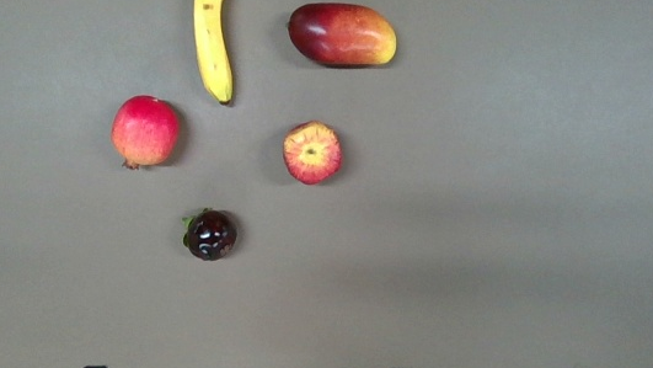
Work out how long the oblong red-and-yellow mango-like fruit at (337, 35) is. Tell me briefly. The maximum extent of the oblong red-and-yellow mango-like fruit at (337, 35) is roughly 117 millimetres.
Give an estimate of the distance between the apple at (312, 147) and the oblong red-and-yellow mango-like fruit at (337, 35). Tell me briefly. From the apple at (312, 147) to the oblong red-and-yellow mango-like fruit at (337, 35) it is 123 millimetres.
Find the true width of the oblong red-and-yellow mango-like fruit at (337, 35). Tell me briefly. The real-world width of the oblong red-and-yellow mango-like fruit at (337, 35) is close to 64 millimetres.
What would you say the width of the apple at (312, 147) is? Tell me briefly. The apple at (312, 147) is approximately 62 millimetres in width.
